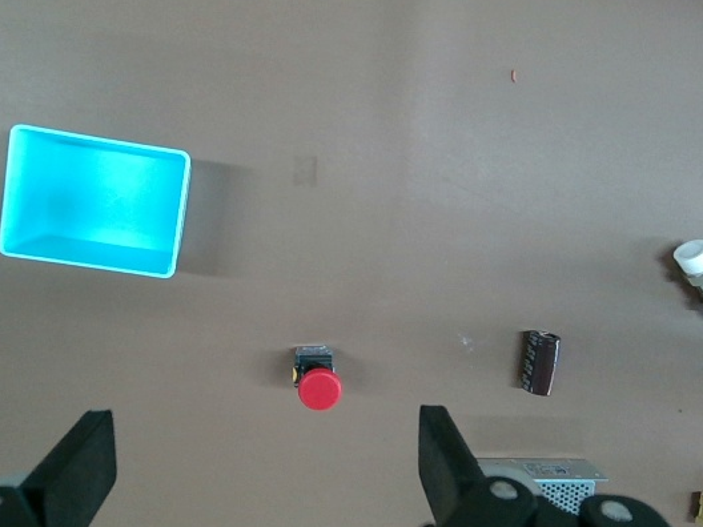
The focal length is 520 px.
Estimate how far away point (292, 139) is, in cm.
50.6
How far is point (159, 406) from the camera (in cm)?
52.5
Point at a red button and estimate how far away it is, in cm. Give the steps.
Location: (320, 389)
Endpoints: (298, 388), (341, 388)
Size in pixels = 341 − 298 = 43 px
Physical size ≈ 3.8 cm
Depth = focal length × physical size / size in pixels = 520 × 3.8 / 43 = 46.0 cm
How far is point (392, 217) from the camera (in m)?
0.524
